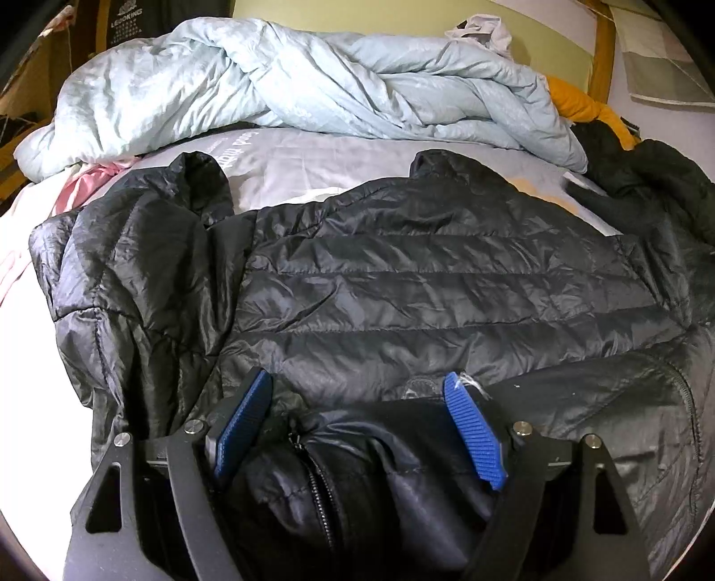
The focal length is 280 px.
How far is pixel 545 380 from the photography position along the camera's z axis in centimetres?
10.7

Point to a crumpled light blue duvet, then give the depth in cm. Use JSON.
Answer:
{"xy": [290, 85], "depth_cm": 38.7}

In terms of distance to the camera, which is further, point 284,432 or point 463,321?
point 463,321

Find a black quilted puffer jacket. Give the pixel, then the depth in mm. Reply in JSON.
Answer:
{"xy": [425, 286], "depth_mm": 149}

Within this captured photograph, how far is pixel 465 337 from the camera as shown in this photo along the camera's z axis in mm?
125

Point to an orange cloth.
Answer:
[581,101]

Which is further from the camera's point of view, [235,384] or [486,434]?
[235,384]

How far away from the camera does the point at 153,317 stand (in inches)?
3.62

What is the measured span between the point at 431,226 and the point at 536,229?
113 millimetres

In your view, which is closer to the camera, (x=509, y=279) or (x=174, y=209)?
(x=174, y=209)

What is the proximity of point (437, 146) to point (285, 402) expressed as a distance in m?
0.50

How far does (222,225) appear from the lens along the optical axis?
0.570 ft

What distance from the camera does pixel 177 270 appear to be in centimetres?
11.5

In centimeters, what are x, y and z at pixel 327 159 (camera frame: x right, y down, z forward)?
(-4.1, -20.4, 36.9)

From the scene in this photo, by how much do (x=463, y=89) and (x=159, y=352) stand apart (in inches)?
26.73

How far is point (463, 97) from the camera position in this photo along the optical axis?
1.485ft

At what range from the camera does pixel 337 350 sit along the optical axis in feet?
0.39

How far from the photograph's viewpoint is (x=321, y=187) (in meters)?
0.30

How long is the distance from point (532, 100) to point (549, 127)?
77mm

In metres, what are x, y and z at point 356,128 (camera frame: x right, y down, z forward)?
(0.002, -0.307, 0.431)
